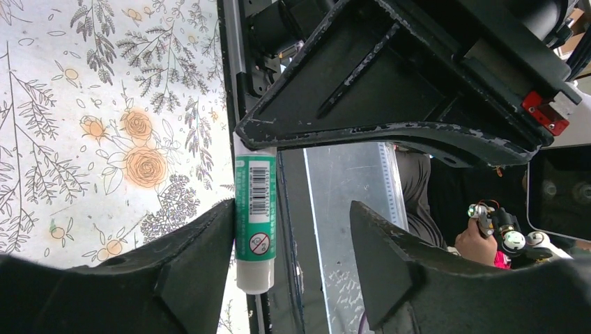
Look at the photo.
### How far would I have to move to get from the white cap near (255, 271) to the glue stick near (255, 179) in a straight line? [m] Leave out the unit.
0.042

### Does the white cap near (255, 271) fit in 0.03m of space side to side? (Y/N)
Y

### For this image, determine the depth of the glue stick. [m] Leave out the unit.
0.134

### How wide is the glue stick, for grasping purposes? [m] Leave out the unit.
0.018

### Can u tell how long the glue stick is
[m] Leave out the unit.
0.065

